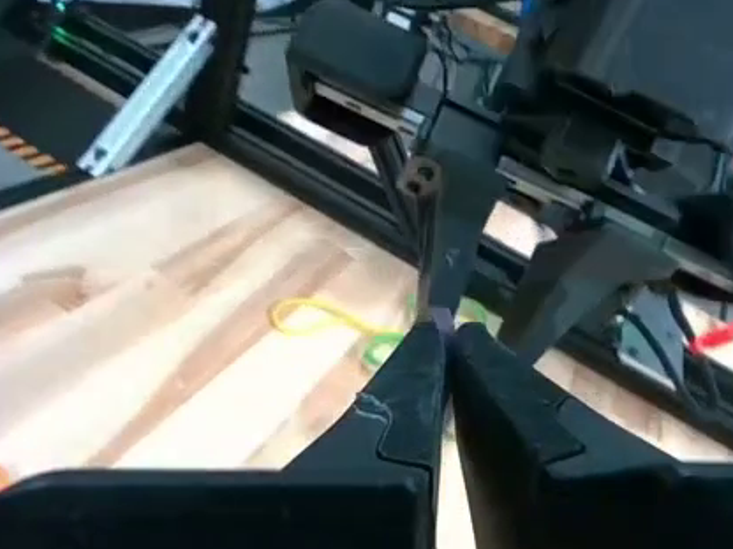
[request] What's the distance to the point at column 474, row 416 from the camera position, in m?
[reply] 0.084 m
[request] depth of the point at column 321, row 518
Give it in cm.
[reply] 3.5 cm
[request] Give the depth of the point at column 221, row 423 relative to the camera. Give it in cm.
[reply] 30.6 cm
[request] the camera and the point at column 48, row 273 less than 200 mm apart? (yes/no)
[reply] No
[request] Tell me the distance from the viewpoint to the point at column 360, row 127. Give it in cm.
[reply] 21.7 cm
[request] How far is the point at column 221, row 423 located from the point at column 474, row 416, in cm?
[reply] 24.6 cm
